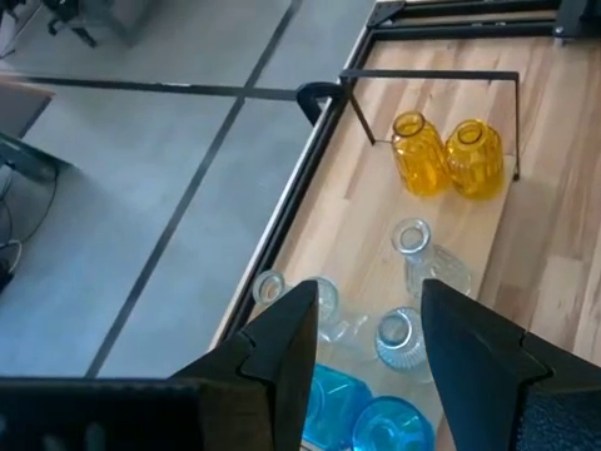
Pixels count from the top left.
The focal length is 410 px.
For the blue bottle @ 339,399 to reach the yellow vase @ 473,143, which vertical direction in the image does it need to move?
up
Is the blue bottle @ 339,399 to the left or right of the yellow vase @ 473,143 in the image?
left
